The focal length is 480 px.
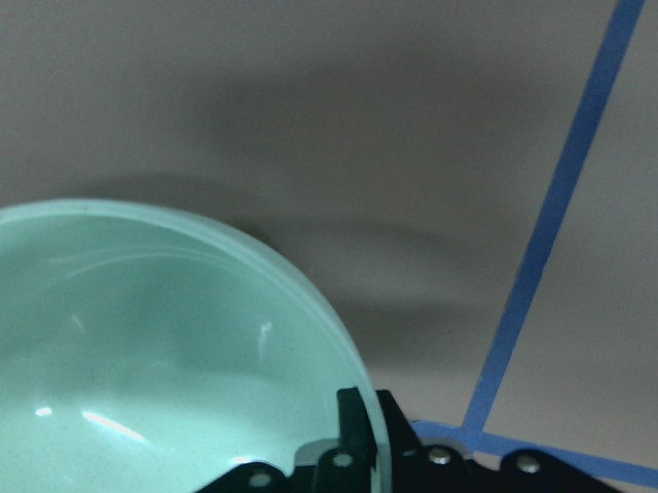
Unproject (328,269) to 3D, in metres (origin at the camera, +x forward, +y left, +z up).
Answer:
(0.192, 0.004, -0.010)

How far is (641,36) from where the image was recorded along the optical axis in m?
0.170

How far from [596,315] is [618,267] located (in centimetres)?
2.2

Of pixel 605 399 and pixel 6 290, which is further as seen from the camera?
pixel 605 399

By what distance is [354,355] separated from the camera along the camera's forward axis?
15.7 cm

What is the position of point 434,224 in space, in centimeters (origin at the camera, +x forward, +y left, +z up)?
(18.6, -3.7, 0.8)

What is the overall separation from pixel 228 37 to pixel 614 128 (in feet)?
0.474

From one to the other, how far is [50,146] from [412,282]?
147mm

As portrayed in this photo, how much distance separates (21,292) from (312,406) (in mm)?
114

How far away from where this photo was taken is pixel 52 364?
0.184 meters

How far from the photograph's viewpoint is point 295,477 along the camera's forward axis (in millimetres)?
107

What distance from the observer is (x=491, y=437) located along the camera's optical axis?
213mm

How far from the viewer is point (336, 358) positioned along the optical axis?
0.574 ft

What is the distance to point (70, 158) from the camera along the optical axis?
0.589ft

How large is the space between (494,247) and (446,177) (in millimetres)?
34

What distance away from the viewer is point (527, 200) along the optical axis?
0.185 metres

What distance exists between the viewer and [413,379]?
20.5cm

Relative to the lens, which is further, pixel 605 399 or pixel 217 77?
pixel 605 399

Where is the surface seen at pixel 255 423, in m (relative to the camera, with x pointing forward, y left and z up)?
(0.186, 0.032, -0.069)

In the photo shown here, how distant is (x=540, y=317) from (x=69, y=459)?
0.633ft

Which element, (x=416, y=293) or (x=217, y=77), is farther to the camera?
(x=416, y=293)
